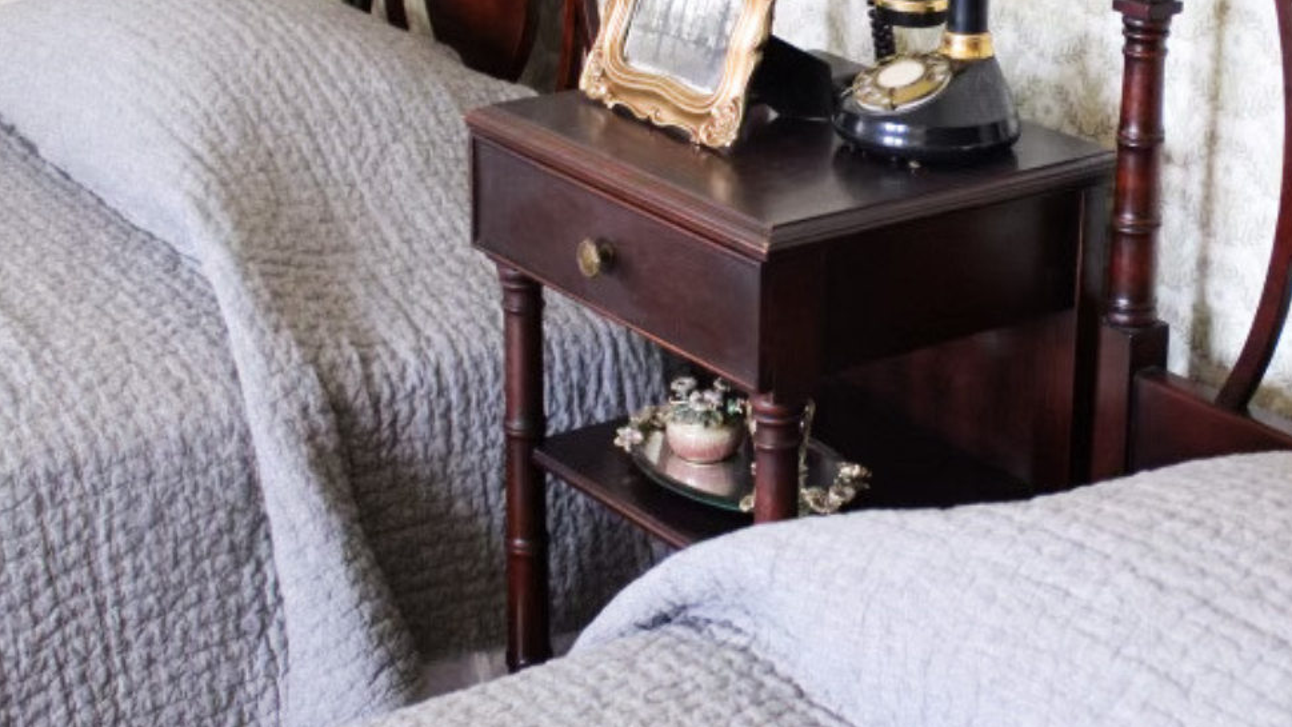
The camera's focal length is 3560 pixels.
Q: Compute the norm of the vector from the framed black and white photograph located at x=683, y=26 to the wooden nightstand located at x=792, y=307. (in cm)
A: 31 cm
Q: Report the point-to-point distance between the small metal tray located at x=738, y=470 and the spot at pixel x=362, y=536. (in cm)
A: 30 cm
Q: Camera-to-framed black and white photograph range in cm?
A: 273 cm
